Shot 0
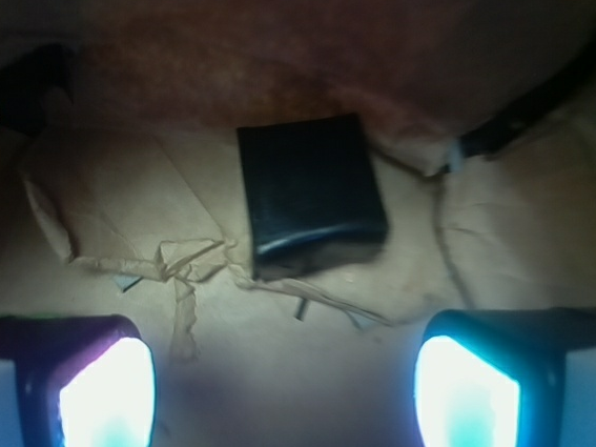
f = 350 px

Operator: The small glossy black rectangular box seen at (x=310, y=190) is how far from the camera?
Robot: 0.104 m.
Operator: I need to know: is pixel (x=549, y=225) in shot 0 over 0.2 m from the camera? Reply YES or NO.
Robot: NO.
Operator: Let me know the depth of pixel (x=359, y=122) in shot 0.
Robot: 0.117 m.
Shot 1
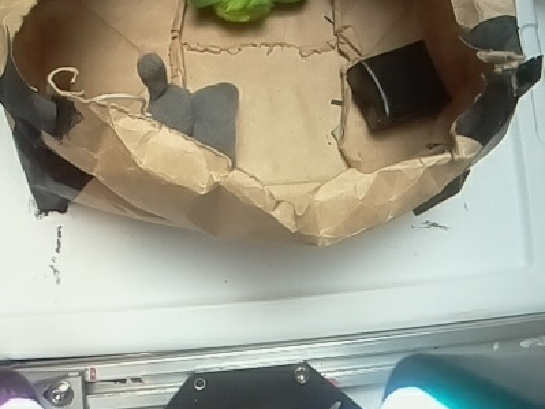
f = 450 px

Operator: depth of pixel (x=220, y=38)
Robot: 0.298 m.
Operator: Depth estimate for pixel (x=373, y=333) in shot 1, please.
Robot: 0.287 m.
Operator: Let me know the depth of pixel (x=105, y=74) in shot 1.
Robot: 0.281 m.
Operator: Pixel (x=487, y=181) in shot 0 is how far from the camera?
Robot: 0.110 m.
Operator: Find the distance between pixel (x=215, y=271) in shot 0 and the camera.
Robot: 0.115 m.
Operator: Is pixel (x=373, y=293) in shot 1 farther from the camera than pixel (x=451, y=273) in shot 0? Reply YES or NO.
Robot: YES.
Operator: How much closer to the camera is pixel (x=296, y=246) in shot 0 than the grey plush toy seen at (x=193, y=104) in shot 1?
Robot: 0.157 m.
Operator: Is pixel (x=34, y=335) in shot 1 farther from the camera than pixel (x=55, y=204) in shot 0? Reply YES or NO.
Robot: YES.
